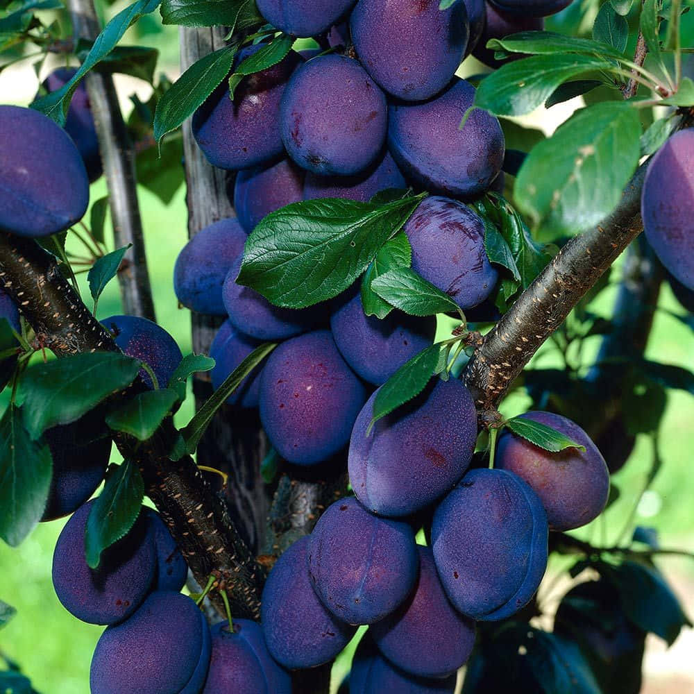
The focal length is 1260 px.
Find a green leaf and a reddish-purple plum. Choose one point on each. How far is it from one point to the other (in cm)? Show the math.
Green leaf: at (318, 247), depth: about 44.9 cm
Reddish-purple plum: at (490, 543), depth: about 42.7 cm
Difference in the image plane: about 11.8 cm
Depth difference = 44.9 - 42.7 = 2.2 cm
Total distance = sqrt(difference in the image plane^2 + depth difference^2) = sqrt(11.8^2 + 2.2^2) = 12.0 cm
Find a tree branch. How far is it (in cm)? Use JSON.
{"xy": [552, 299], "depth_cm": 41.6}
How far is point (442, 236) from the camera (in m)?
0.447
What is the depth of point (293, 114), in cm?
44.7
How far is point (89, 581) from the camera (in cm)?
44.6
